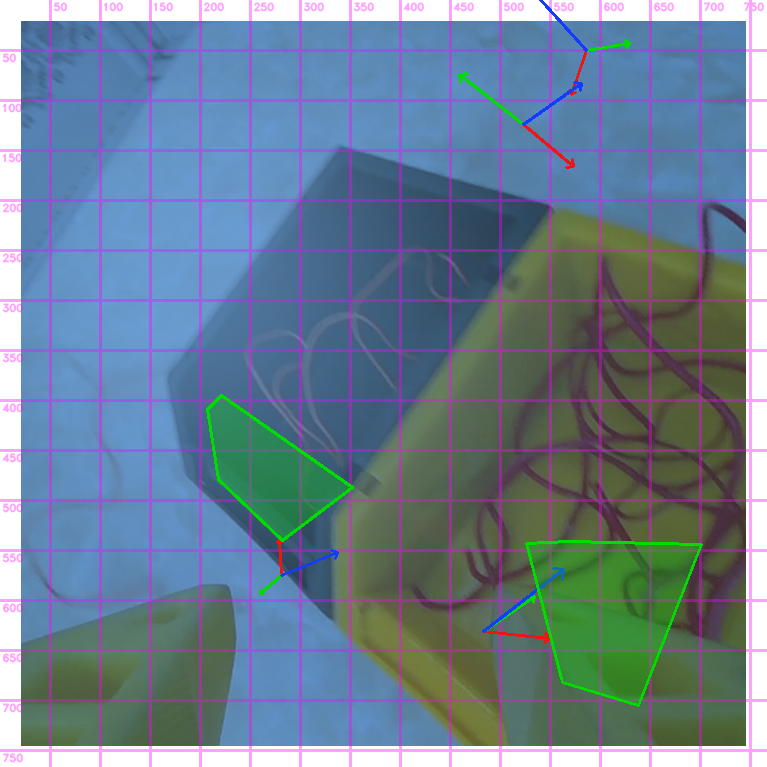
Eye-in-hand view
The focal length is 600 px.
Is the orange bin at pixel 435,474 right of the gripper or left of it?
right
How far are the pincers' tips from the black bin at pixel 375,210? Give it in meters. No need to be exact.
0.24
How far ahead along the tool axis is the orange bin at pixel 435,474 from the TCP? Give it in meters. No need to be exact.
0.12
